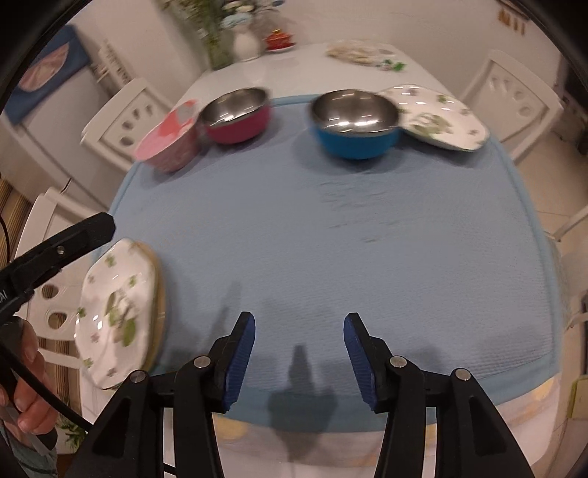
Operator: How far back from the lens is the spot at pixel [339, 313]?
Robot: 198 mm
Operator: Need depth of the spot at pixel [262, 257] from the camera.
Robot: 233 mm
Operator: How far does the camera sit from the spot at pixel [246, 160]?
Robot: 298 mm
